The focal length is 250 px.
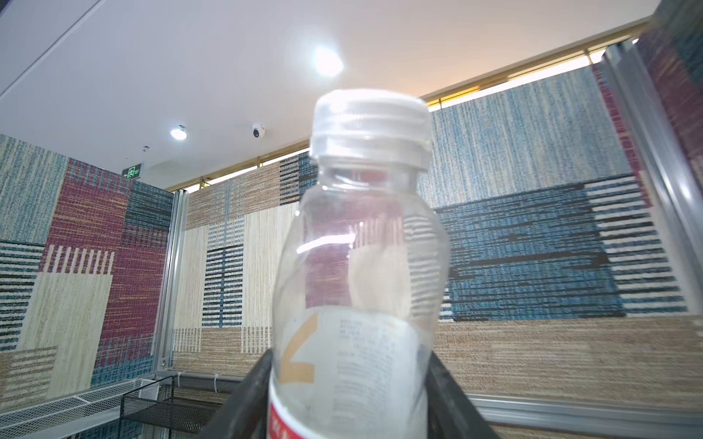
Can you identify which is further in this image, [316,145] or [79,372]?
[79,372]

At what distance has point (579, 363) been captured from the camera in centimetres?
39.9

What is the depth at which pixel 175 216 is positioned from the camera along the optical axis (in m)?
0.85

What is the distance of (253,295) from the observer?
67.7cm

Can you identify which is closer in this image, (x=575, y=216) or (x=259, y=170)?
(x=575, y=216)

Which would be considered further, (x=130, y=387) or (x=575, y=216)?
(x=130, y=387)

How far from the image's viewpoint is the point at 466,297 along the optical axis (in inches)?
18.82

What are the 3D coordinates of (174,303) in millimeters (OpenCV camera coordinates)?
(-557, 263, 797)

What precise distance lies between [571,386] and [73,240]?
1.11 metres

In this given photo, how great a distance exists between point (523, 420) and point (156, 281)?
0.98 m

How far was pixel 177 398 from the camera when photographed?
0.68 m

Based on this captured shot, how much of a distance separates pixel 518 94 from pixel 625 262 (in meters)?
0.34

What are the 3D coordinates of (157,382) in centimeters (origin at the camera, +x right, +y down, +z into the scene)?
(-51.6, 42.2, 67.0)

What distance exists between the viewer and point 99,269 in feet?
2.19

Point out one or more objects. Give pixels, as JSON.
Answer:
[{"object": "clear white-capped bottle", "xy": [365, 247]}]

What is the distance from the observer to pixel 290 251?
82 millimetres

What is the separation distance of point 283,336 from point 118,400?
2.862 feet

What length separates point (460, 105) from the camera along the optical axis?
547 mm
